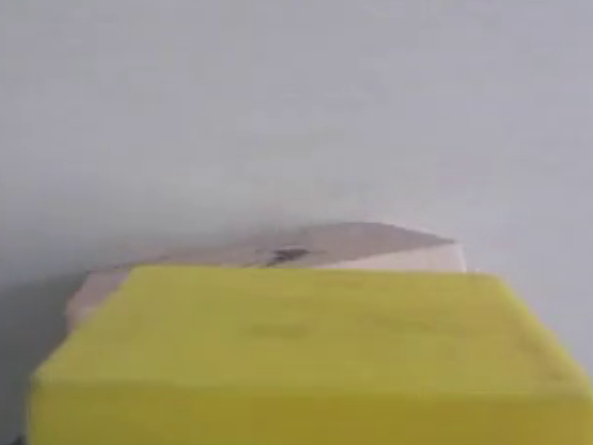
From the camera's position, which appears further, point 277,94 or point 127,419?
point 277,94

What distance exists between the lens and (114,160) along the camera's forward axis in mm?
252

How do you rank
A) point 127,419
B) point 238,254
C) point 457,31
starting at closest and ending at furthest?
point 127,419 → point 238,254 → point 457,31

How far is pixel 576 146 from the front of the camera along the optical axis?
0.271 m

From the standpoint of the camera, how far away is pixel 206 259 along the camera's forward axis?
25.0 centimetres

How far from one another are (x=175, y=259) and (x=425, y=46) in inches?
3.56

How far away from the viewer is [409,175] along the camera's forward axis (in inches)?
10.40

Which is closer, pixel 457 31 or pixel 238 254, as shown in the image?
pixel 238 254

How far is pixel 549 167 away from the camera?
0.886 feet

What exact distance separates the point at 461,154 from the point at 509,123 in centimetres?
1.6

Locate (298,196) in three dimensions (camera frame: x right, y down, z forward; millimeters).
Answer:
(1, -7, 260)

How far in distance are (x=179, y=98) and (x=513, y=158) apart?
0.312 feet

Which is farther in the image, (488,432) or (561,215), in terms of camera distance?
(561,215)

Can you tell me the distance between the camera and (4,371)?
25.0 cm

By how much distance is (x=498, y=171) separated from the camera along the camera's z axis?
0.879 ft

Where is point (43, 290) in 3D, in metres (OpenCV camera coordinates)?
(-0.067, 0.018, 0.251)

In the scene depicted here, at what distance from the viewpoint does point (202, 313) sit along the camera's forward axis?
0.407 feet

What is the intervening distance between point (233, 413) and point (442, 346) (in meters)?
0.030

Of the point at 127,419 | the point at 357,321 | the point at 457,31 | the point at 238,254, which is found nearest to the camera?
the point at 127,419

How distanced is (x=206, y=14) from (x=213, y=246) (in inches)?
2.44

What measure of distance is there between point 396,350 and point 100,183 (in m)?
0.156

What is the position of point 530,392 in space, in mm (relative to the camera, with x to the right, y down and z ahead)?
(24, 17, 96)

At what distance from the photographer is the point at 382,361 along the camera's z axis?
105 mm
